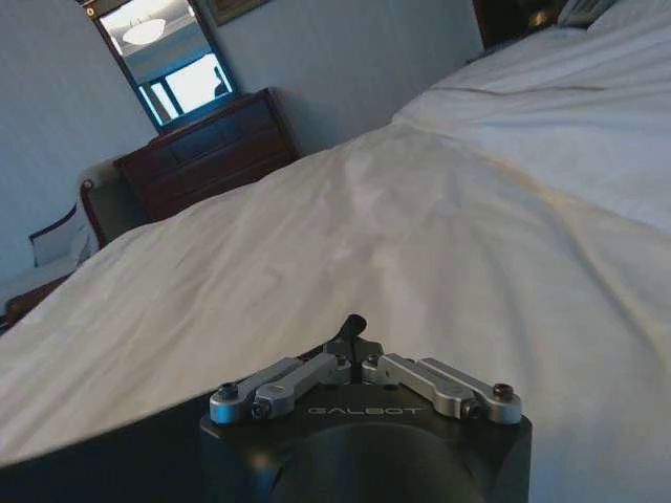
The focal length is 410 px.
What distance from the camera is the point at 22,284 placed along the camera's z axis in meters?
2.98

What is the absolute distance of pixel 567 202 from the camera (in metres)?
0.48

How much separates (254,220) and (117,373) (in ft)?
1.48

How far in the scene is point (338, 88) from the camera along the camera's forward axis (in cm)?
310.4

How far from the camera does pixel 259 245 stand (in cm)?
73.6

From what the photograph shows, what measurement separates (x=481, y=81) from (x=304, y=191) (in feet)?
1.45

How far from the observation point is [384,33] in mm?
2970

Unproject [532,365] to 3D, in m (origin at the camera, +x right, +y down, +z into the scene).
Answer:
(0.145, 0.079, 0.294)

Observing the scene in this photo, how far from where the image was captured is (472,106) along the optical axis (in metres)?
0.77

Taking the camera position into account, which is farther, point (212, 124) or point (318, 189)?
point (212, 124)

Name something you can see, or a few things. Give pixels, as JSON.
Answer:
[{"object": "shirt", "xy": [95, 461]}]

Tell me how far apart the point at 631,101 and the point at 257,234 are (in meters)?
0.61

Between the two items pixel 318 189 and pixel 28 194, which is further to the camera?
pixel 28 194

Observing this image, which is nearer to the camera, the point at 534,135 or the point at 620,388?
the point at 620,388

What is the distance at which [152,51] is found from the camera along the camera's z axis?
114.73 inches

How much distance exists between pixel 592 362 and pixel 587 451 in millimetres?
75

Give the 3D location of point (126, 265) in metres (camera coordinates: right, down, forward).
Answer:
(-0.527, 0.026, 1.054)

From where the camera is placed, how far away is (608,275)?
35.7cm
